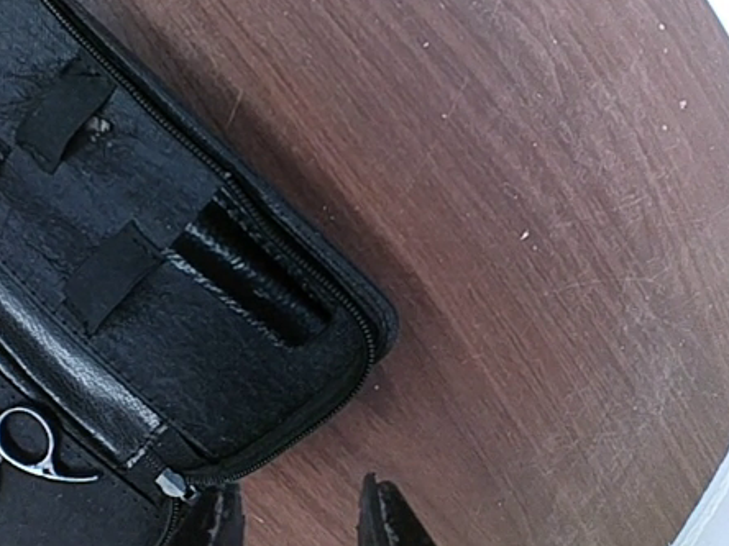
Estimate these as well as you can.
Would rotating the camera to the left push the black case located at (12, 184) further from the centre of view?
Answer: no
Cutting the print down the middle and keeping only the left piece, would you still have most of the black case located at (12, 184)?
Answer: yes
